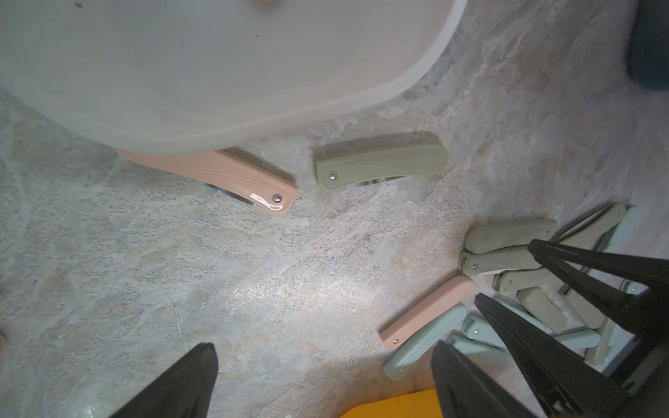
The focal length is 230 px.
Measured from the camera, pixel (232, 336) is 17.6 cm away.
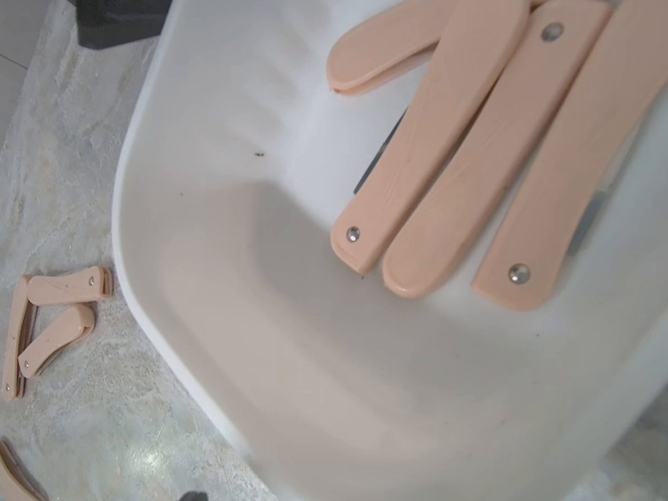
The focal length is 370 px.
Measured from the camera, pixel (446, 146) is 14.6 cm away.
